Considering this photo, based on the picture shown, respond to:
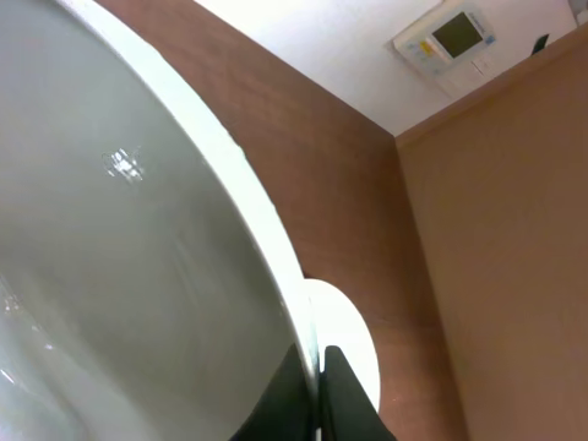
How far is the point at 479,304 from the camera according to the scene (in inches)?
26.72

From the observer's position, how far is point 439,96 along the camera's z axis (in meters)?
0.780

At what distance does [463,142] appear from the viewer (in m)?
0.766

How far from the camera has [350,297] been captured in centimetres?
53.8

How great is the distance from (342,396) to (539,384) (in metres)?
0.683

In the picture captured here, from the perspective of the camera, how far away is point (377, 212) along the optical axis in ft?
2.264

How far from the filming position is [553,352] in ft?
1.943

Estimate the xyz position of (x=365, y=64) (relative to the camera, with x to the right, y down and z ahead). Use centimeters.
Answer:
(12.5, -27.2, 68.3)

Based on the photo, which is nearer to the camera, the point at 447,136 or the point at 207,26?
the point at 207,26

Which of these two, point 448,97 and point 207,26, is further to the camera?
point 448,97

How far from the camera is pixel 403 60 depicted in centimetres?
68.7

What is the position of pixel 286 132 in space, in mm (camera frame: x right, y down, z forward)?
(-11, -127, 580)

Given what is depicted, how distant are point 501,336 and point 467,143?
1.189ft

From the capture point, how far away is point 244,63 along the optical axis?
575 millimetres

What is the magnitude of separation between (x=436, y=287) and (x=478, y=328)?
10.3 centimetres

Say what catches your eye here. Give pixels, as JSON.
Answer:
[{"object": "plate", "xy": [86, 246]}]

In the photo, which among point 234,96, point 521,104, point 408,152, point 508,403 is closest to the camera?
point 234,96

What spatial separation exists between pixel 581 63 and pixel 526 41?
99mm
